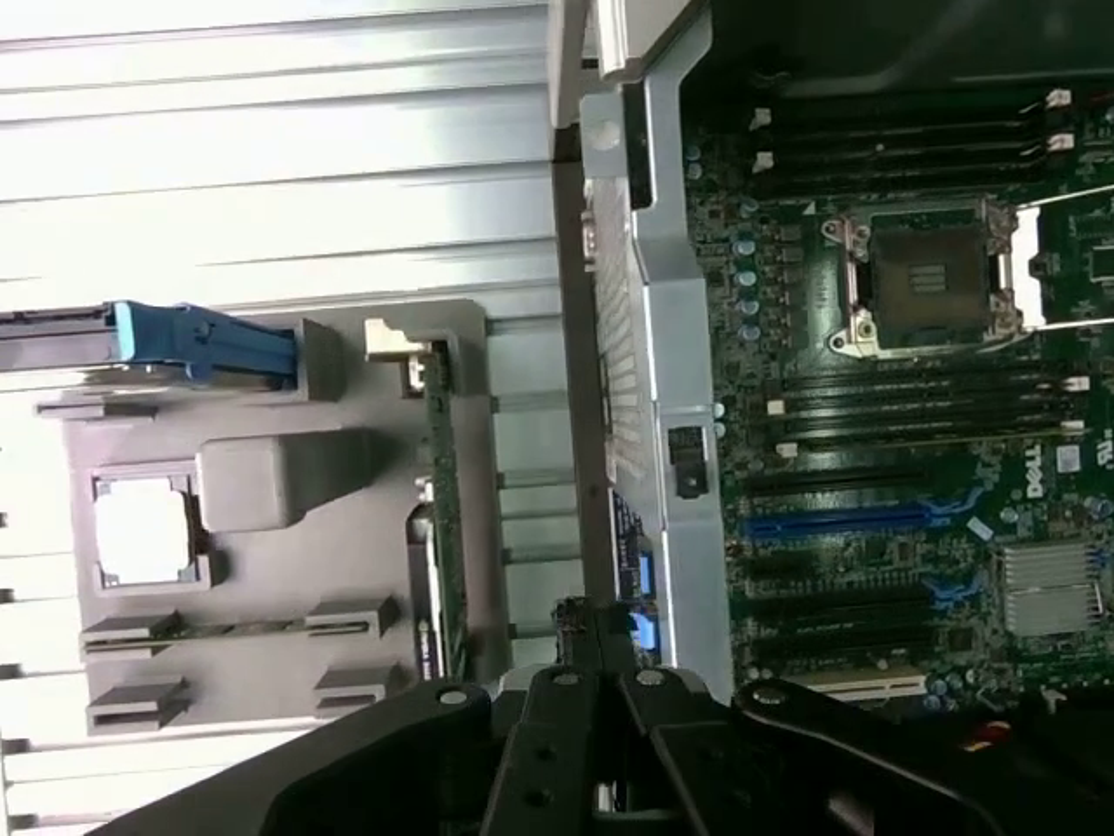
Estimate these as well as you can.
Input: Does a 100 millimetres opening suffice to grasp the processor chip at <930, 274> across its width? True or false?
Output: true
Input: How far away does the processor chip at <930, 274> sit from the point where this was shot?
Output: about 334 millimetres
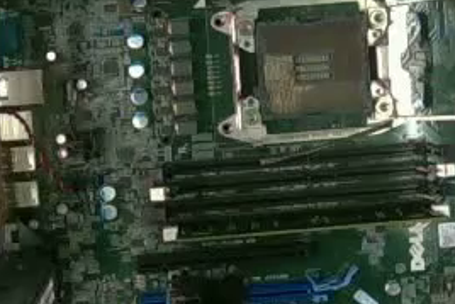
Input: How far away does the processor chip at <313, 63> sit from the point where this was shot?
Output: about 349 millimetres
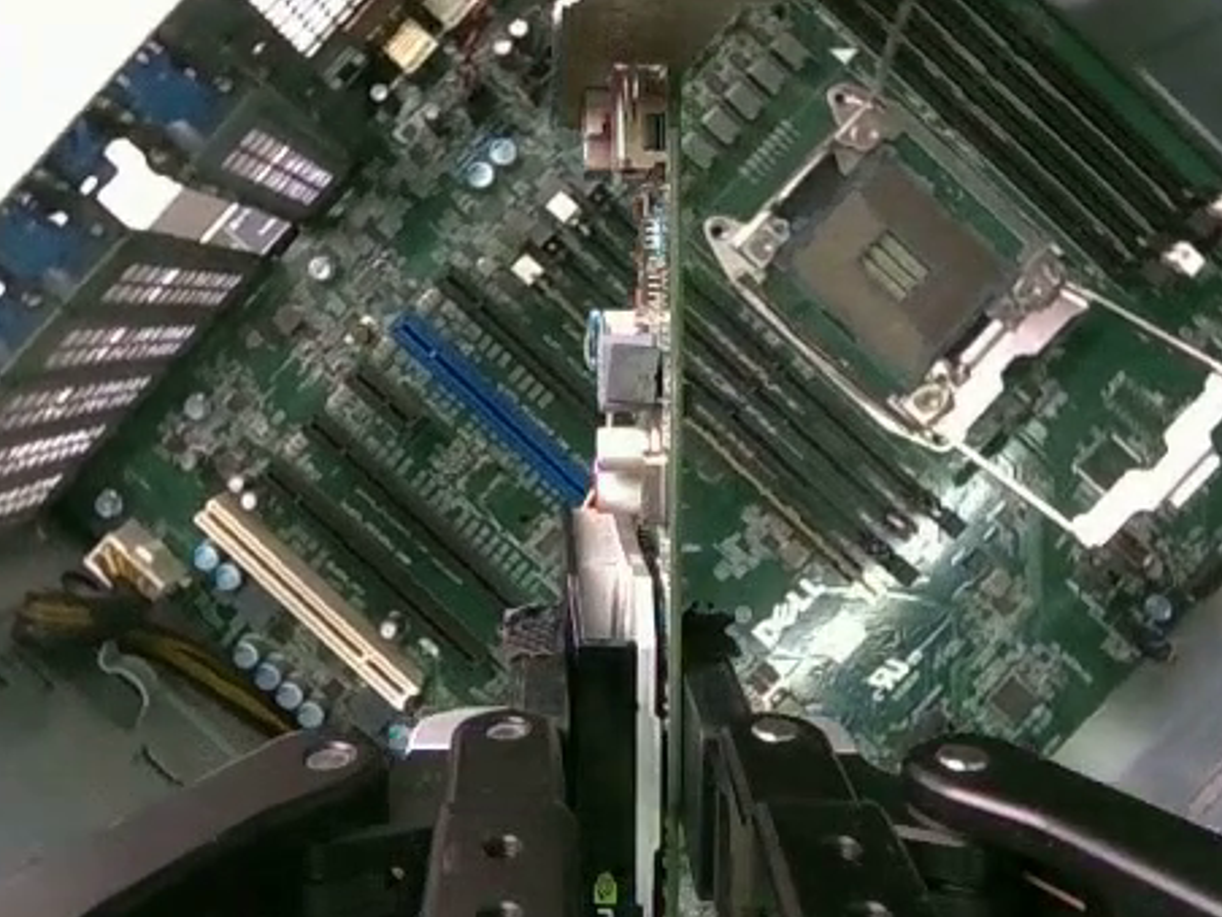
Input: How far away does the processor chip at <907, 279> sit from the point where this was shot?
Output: about 328 millimetres
